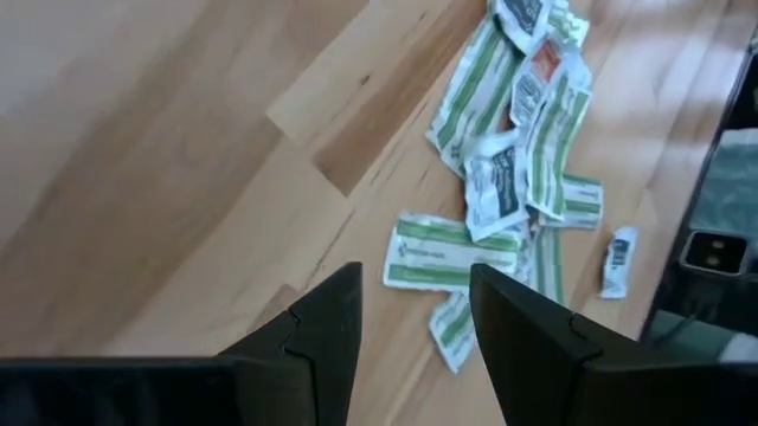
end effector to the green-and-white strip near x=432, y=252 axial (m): 0.069
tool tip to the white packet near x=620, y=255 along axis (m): 0.179
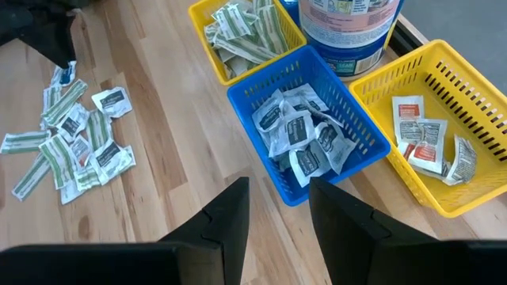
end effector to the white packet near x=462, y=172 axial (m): 0.134
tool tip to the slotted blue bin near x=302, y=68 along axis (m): 0.231
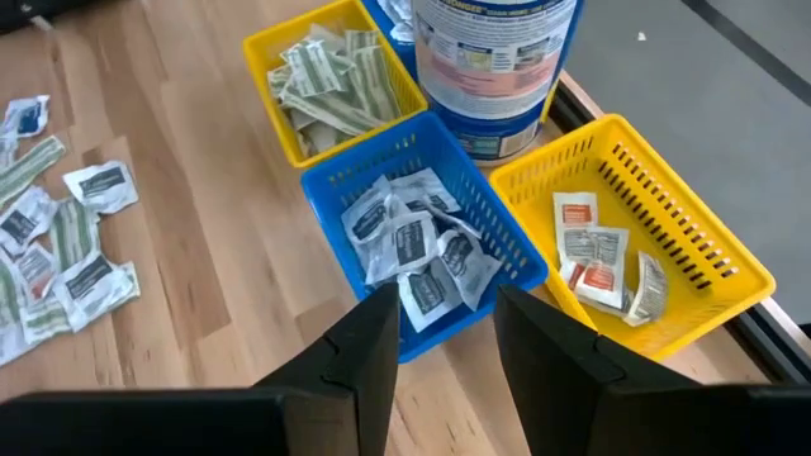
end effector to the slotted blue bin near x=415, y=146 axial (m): 0.235
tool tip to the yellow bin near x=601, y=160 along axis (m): 0.229
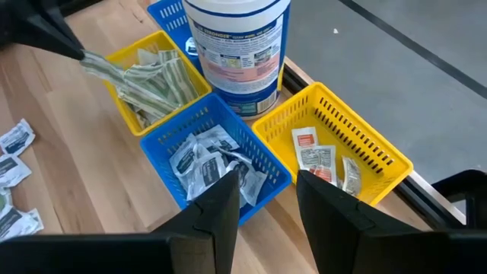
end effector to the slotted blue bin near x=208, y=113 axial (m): 0.228
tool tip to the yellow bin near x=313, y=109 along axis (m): 0.245
